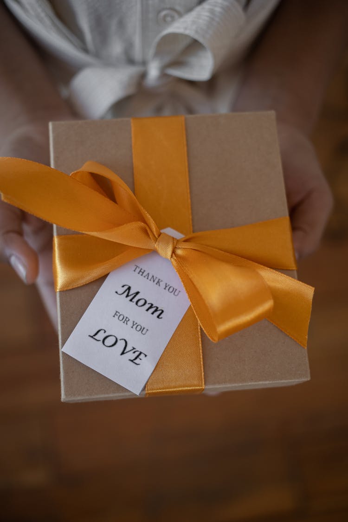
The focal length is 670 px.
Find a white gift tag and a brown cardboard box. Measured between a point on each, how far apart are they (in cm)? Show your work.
White gift tag: at (131, 321), depth: about 34.1 cm
Brown cardboard box: at (215, 204), depth: about 35.9 cm
Difference in the image plane: about 7.6 cm
Depth difference = 35.9 - 34.1 = 1.8 cm
Distance = sqrt(difference in the image plane^2 + depth difference^2) = sqrt(7.6^2 + 1.8^2) = 7.8 cm
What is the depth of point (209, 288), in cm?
32.8
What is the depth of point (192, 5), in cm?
40.3
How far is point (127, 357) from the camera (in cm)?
33.8
